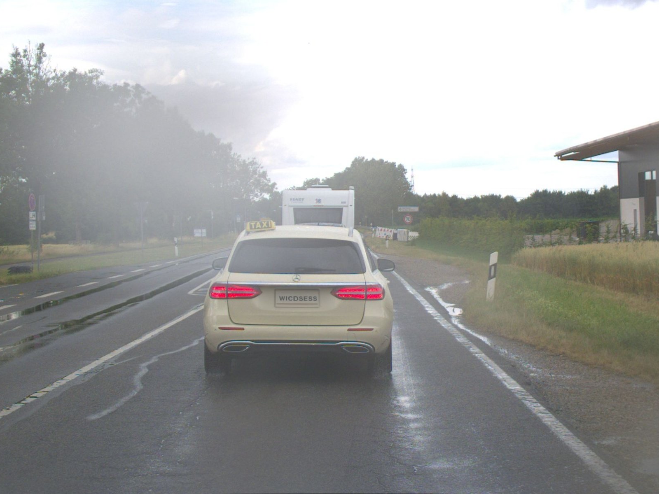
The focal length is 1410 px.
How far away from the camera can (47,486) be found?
822cm

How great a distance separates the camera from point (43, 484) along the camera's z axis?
324 inches

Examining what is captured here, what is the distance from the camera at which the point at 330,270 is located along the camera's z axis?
12.8 meters

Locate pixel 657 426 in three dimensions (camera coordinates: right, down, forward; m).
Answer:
(2.52, 1.37, 10.86)

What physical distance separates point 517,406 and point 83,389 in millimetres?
3910

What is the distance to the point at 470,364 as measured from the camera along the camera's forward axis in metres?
15.0

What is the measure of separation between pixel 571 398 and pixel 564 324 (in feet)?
20.2

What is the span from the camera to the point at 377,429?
34.0ft

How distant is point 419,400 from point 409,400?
115mm

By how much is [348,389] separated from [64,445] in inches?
144

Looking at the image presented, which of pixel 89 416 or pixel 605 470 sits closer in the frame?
pixel 605 470

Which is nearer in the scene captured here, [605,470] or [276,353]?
[605,470]

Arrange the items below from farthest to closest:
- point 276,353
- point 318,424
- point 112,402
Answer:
point 276,353 > point 112,402 > point 318,424

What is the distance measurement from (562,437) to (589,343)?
666 cm

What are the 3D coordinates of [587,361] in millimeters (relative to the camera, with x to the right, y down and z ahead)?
(2768, 1224, 15150)

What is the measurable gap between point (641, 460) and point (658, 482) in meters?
0.77

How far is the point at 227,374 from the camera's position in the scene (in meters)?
13.1

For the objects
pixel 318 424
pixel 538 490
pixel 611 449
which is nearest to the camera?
pixel 538 490

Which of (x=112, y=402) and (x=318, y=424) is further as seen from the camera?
(x=112, y=402)

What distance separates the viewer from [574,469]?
8719mm

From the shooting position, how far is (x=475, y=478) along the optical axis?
27.6ft

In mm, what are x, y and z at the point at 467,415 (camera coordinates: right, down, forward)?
(1087, 1319, 11100)

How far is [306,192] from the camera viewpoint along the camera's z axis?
4406cm
